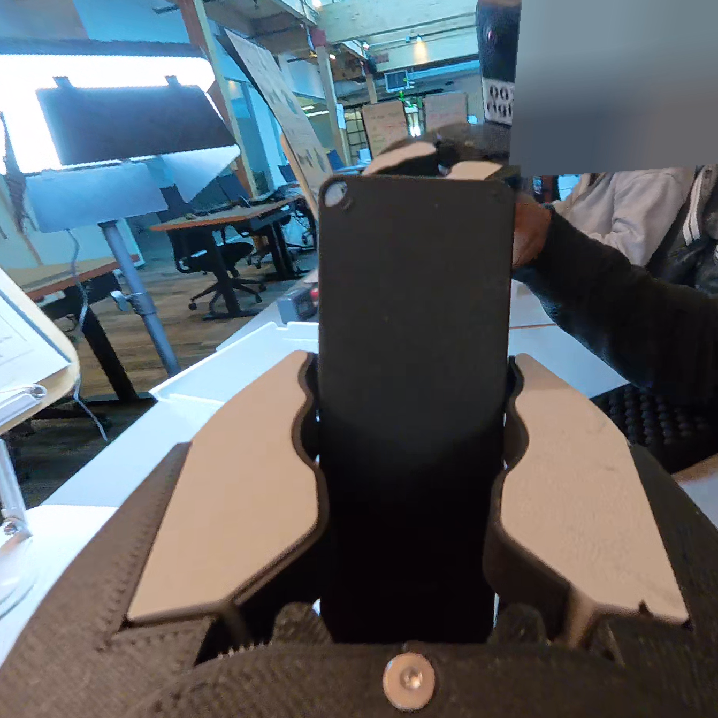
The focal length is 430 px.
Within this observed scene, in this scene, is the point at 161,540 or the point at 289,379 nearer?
the point at 161,540

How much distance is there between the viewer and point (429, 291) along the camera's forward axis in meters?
0.101

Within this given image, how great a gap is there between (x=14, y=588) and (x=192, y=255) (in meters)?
3.669

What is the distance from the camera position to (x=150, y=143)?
0.490m

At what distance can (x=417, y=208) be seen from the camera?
3.90 inches

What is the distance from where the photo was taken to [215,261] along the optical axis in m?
3.574

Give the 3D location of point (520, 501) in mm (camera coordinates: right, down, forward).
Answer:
(30, 26, 73)

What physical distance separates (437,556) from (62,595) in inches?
3.06

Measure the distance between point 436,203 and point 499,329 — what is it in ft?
0.106

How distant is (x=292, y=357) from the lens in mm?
124

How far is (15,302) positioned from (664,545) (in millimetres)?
557

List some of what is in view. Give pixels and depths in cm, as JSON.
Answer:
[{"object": "flat black USB hub", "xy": [413, 290], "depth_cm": 10.1}, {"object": "white bin", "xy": [232, 362], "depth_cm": 62.3}]

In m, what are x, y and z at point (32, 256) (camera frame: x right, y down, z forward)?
(-3.329, -1.047, 5.087)

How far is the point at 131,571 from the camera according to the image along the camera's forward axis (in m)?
0.068

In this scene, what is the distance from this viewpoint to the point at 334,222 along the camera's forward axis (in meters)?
0.102

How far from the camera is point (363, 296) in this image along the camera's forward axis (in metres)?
0.103

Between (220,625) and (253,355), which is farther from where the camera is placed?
(253,355)

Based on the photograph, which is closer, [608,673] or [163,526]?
[608,673]
